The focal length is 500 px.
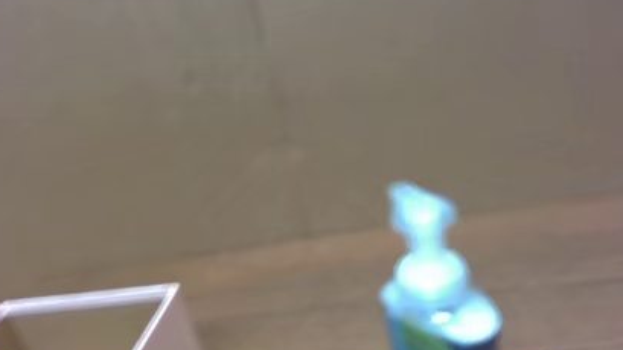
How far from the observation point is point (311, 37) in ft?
1.857

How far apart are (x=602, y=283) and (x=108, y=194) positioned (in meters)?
0.582

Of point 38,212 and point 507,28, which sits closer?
point 507,28

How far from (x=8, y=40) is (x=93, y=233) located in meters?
0.279

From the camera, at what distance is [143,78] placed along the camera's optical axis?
0.599m

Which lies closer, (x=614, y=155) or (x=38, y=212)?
(x=614, y=155)

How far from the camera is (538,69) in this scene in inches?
22.10

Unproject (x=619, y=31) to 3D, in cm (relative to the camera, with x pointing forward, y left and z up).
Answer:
(54.3, -31.3, 14.6)

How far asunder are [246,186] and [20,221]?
355 millimetres

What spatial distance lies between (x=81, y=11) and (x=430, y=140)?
44.2cm

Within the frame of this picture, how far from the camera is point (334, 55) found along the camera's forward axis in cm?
57.2

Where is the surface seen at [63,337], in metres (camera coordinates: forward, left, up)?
(0.428, 0.229, -0.149)

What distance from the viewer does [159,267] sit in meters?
0.667

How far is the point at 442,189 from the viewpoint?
2.032 ft

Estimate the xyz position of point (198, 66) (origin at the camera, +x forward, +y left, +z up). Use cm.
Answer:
(58.8, 13.5, 13.0)

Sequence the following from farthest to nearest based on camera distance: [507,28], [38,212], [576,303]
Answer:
[38,212]
[507,28]
[576,303]

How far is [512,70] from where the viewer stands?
0.564m

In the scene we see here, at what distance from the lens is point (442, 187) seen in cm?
61.9

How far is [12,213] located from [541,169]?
28.19 inches

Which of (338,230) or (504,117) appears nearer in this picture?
(504,117)

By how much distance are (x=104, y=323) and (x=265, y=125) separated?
0.300 meters

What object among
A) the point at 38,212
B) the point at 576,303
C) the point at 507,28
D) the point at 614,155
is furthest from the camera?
the point at 38,212

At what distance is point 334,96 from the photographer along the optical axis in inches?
23.17
